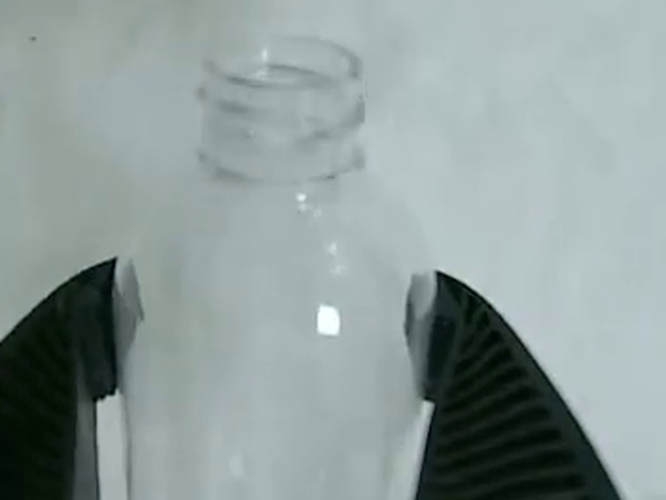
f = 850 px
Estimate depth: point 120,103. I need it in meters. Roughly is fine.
0.17

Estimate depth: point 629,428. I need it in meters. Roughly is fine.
0.22

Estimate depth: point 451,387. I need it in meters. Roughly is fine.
0.11

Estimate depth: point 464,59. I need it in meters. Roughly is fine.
0.18

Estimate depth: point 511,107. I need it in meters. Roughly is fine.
0.18

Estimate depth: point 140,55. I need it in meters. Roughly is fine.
0.17

